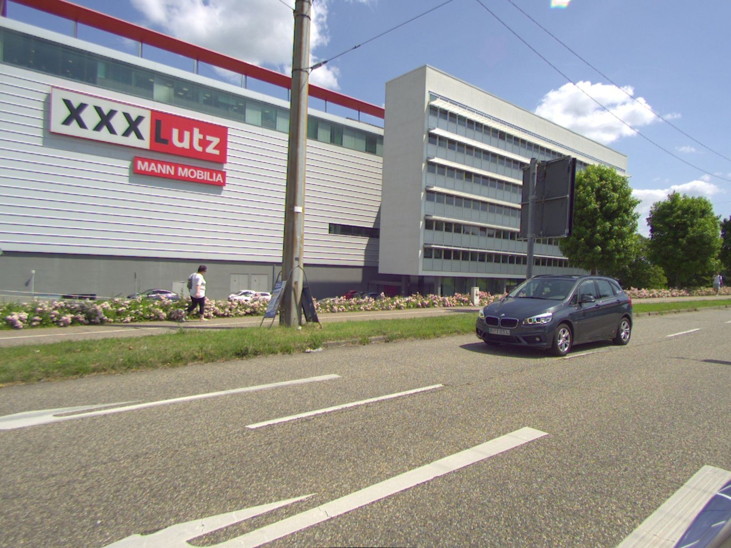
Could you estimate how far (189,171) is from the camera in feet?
175

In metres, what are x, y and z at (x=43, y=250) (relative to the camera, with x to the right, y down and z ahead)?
(-32.17, -2.24, 45.34)

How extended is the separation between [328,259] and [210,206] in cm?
1849

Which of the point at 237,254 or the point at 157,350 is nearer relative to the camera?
the point at 157,350

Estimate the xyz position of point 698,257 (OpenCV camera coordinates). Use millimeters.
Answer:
(24646, -1201, 33538)

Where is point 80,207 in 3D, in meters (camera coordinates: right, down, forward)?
(-29.65, -6.66, 47.15)

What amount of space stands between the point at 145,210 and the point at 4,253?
13395 mm

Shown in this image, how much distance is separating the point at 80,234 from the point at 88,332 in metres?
44.8

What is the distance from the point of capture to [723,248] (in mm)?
34754

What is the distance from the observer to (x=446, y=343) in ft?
32.6

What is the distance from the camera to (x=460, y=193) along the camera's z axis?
58363 mm

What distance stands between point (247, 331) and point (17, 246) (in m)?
46.9

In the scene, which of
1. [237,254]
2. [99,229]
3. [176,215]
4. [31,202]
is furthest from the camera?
[237,254]

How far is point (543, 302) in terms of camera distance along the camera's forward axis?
906cm

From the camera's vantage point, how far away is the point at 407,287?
253 ft

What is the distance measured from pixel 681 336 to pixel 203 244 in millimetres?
51916

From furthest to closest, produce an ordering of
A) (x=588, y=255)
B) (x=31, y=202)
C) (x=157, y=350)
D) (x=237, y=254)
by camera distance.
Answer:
1. (x=237, y=254)
2. (x=31, y=202)
3. (x=588, y=255)
4. (x=157, y=350)

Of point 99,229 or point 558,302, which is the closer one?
point 558,302

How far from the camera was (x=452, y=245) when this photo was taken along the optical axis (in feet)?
185

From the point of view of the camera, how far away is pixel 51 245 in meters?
45.7

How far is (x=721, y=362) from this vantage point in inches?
312

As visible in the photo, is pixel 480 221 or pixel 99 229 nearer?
pixel 99 229

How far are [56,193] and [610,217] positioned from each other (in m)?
50.0
